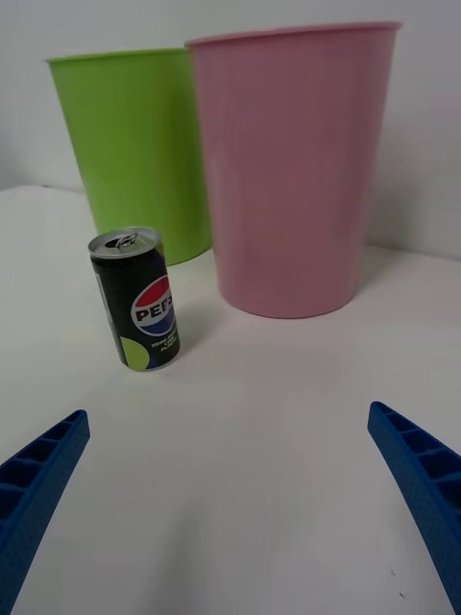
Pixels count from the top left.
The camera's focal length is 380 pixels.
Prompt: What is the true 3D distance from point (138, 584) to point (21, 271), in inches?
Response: 16.3 inches

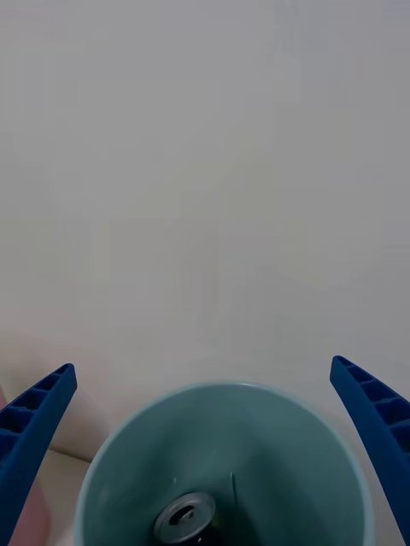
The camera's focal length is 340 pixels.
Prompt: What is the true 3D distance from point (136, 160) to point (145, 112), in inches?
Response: 1.5 inches

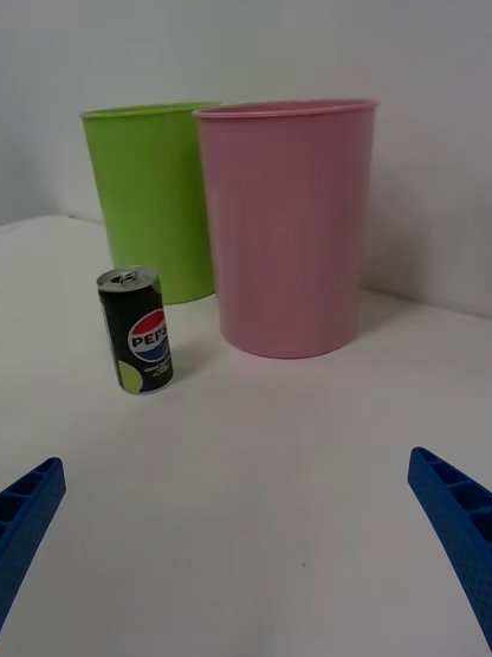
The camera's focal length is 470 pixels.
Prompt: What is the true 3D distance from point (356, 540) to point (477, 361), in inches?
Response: 9.4 inches

